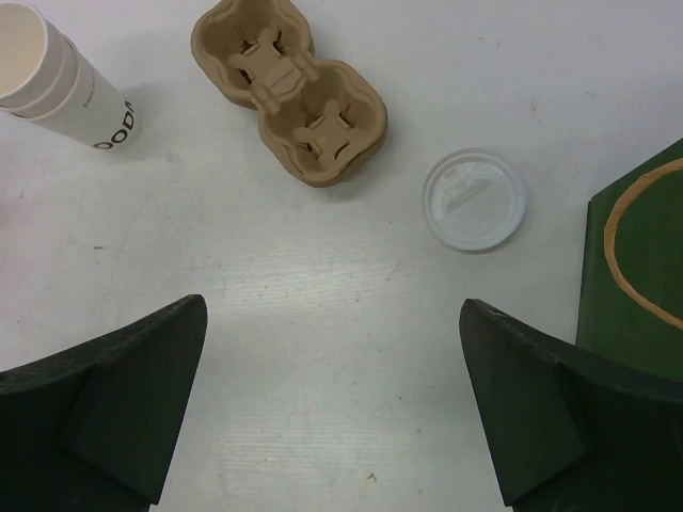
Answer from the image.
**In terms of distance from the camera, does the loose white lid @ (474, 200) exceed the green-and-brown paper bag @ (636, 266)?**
Yes

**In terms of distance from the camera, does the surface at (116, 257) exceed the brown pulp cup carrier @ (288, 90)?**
Yes

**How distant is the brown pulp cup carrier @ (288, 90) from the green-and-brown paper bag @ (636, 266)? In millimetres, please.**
310 millimetres

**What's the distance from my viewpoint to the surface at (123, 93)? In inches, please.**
19.1 inches

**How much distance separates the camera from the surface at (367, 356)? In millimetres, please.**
403 millimetres

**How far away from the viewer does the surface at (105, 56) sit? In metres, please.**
0.497 metres

